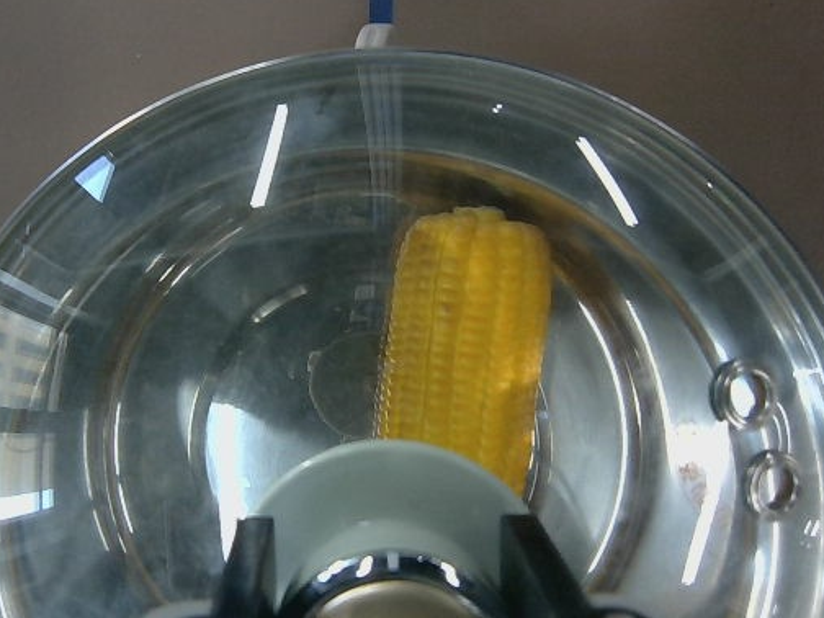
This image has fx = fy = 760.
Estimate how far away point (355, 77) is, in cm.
19.0
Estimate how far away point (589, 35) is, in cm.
31.2
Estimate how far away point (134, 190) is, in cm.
19.3
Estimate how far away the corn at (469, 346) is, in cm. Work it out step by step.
Physical size: about 4.9 cm
Edges: (387, 336), (541, 355)
Size in pixels = sqrt((541 - 387)^2 + (355 - 336)^2) = 155 px
Depth = focal length * physical size / size in pixels = 760 * 4.9 / 155 = 24.0 cm
